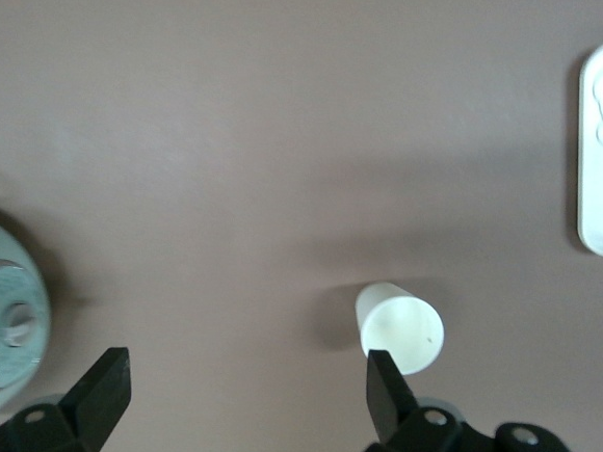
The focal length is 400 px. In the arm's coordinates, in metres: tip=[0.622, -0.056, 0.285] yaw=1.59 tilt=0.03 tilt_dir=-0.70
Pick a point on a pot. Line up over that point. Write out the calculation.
Pot: pixel (8, 323)
Going straight down, the gripper lands at: (269, 246)
Gap right in the picture ≈ -0.241 m
Gap up in the picture ≈ -0.053 m
Picture right, in the arm's axes = (cos(yaw), sin(yaw)) = (cos(1.59), sin(1.59)) = (-0.019, 1.000)
Picture up, in the arm's axes = (-sin(yaw), cos(yaw)) = (-1.000, -0.019)
Move = gap right * picture right + gap up * picture up = -0.241 * (-0.019, 1.000) + (-0.053) * (-1.000, -0.019) = (0.058, -0.240) m
Goal = tip + move = (0.622, -0.056) + (0.058, -0.240) = (0.680, -0.296) m
Distance to move = sqrt(0.058^2 + (-0.240)^2) = 0.247 m
Lined up already (within 0.02 m)? 0.247 >= 0.02, so no
